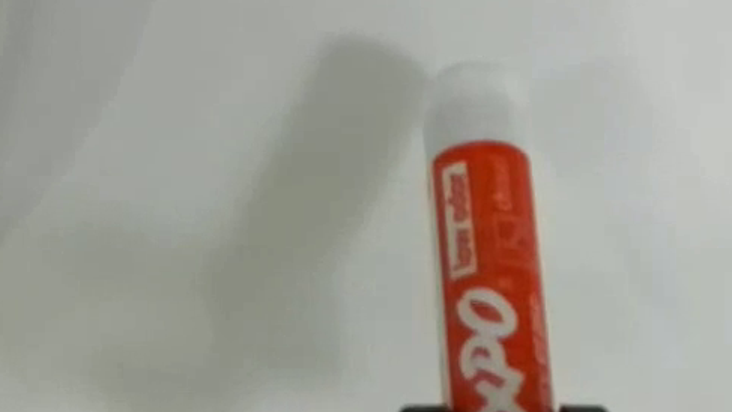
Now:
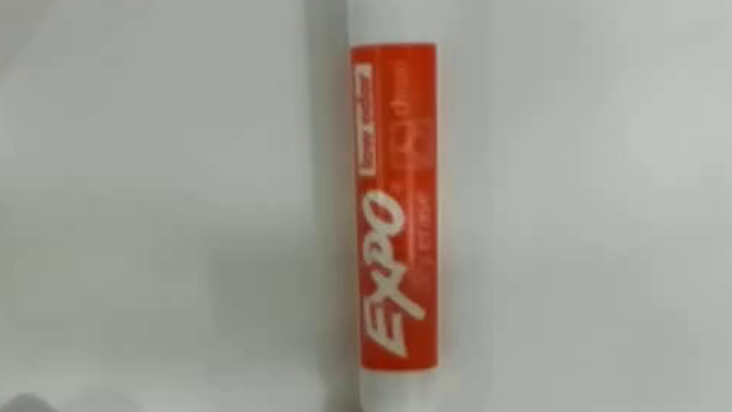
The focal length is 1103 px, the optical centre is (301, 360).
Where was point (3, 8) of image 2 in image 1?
[41, 126]
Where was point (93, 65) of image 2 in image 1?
[133, 182]
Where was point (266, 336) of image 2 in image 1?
out of view
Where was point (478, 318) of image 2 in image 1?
out of view
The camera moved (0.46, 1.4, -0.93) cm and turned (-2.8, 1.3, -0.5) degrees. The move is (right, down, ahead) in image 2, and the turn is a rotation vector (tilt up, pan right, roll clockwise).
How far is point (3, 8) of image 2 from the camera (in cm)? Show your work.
Same point in image 1: (41, 126)
Lens distortion: small
Without the rotation = (41, 126) rotated by (2.8, -1.3, 0.5) degrees = (14, 65)
Parallax in y = 65 - 8 = 57 px
Pixels from centre = 65 - 360 = -295 px
Depth = (focal length · move down - pixels from centre · move ahead) / parallax = (1103 · 1.4 - (-295) · (-0.93)) / 57 = (1544.2 - 274.35) / 57 = 1269.85 / 57 = 22.3 cm
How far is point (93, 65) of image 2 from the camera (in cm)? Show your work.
Same point in image 1: (133, 182)
Lens distortion: small
Without the rotation = (133, 182) rotated by (2.8, -1.3, 0.5) degrees = (107, 124)
Parallax in y = 124 - 65 = 59 px
Pixels from centre = 124 - 360 = -236 px
Depth = (focal length · move down - pixels from centre · move ahead) / parallax = (1103 · 1.4 - (-236) · (-0.93)) / 59 = (1544.2 - 219.48) / 59 = 1324.72 / 59 = 22.5 cm
